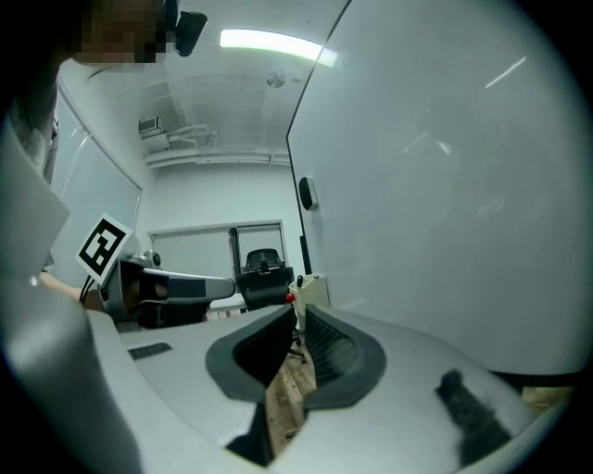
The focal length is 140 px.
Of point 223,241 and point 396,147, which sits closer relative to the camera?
point 396,147

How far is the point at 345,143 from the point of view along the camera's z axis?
0.286 metres

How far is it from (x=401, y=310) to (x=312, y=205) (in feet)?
1.192

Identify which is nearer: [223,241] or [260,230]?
[223,241]

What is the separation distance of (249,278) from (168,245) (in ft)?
5.865

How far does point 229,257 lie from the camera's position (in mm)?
2105

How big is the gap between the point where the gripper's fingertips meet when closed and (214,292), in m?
0.087

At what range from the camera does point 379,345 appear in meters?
0.048

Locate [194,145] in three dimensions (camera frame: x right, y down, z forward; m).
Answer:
(-1.632, -1.449, 1.654)

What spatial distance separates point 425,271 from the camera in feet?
0.524

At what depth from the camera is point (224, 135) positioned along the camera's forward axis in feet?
6.450

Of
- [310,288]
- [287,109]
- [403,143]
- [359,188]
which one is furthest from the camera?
[287,109]

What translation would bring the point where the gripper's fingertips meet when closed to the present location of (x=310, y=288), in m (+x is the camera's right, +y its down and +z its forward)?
(0.046, 0.103, 0.309)

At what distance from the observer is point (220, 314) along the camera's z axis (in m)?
1.630

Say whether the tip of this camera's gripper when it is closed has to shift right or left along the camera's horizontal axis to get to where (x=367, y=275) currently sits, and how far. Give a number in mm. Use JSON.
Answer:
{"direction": "right", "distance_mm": 154}

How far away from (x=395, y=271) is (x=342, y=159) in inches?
10.80

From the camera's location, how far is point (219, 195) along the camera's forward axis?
2.063 metres

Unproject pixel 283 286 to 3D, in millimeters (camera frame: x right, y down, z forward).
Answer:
(-139, 480, 1331)

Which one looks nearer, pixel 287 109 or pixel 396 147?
pixel 396 147

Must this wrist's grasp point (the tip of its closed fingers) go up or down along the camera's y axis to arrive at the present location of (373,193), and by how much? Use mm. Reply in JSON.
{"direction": "up", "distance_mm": 137}

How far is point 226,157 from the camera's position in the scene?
6.340 feet

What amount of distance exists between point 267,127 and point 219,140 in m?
0.879

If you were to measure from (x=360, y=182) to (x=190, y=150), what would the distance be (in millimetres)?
2593

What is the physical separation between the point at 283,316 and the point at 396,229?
219mm

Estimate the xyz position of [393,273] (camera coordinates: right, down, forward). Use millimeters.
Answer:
(168, 63, 215)

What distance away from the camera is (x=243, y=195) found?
218.6cm

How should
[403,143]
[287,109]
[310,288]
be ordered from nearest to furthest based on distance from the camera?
[403,143], [310,288], [287,109]
